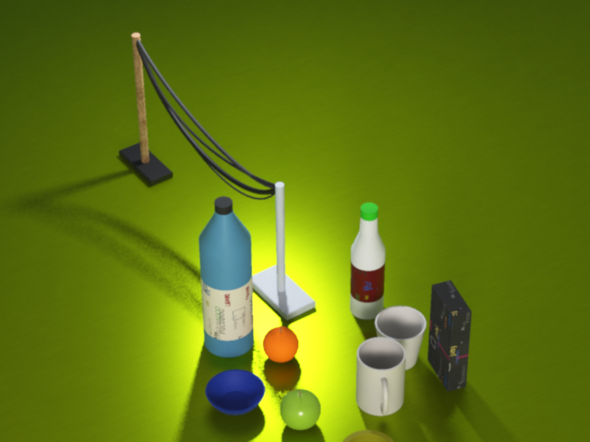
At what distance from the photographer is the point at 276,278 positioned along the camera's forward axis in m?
3.17

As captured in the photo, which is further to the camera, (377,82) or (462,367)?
(377,82)

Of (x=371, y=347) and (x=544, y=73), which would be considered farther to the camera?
(x=544, y=73)

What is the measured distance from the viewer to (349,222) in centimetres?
332.0

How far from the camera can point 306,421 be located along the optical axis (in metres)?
2.86

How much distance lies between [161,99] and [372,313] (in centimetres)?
57.5

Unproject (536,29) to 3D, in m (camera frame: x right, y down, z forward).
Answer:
(0.531, -0.422, 3.838)

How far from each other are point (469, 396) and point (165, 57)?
118.4 cm

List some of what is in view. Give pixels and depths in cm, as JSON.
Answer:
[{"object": "box", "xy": [449, 335], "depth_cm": 289.0}, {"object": "bottle", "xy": [367, 267], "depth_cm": 303.1}]

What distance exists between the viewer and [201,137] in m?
3.54

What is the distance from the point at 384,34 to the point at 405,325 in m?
0.99

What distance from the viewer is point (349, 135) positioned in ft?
11.60

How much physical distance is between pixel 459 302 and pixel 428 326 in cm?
22.0

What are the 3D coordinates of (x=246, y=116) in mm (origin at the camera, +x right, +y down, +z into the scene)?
(-99, -215, 3590)

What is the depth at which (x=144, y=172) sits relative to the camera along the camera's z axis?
3423 mm

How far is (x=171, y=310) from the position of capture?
3131 mm

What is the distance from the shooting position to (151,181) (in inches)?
133.98

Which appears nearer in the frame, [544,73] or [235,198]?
[235,198]
